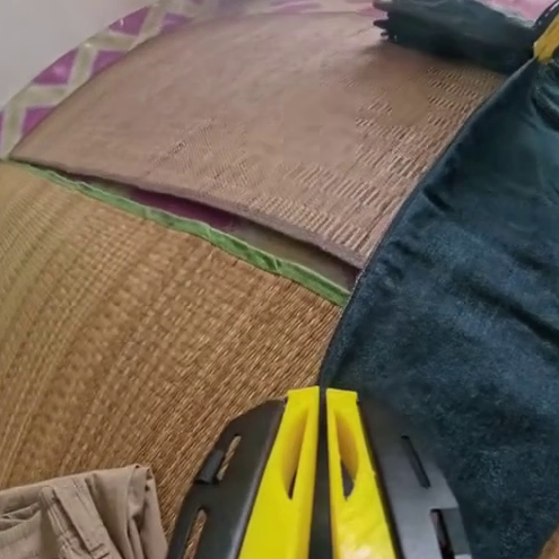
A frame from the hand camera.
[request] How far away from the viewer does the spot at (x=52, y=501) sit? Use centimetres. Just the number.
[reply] 21.1
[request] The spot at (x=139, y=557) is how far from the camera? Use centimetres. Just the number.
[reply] 20.4
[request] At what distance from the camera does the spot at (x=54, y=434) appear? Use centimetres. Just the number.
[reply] 31.5
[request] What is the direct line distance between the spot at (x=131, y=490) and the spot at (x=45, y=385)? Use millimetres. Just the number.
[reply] 212
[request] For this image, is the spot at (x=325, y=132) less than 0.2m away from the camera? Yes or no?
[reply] no
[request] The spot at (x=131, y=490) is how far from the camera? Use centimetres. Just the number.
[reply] 24.5
